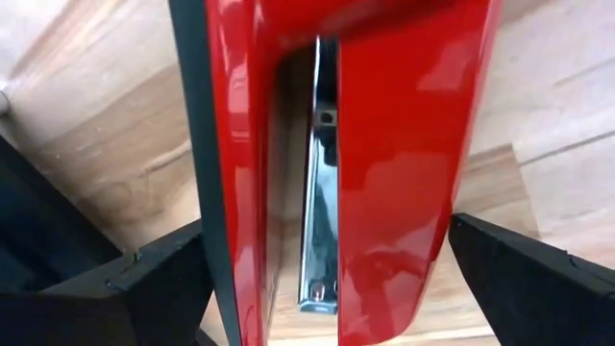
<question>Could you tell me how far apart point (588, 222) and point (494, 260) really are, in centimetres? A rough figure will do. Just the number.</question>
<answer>3</answer>
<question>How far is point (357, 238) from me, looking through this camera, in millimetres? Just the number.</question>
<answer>77</answer>
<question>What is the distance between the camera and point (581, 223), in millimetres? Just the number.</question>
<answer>90</answer>
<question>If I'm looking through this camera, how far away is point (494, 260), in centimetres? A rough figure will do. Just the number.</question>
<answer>8</answer>
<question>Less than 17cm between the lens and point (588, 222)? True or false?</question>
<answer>True</answer>
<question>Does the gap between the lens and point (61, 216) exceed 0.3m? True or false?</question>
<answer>False</answer>
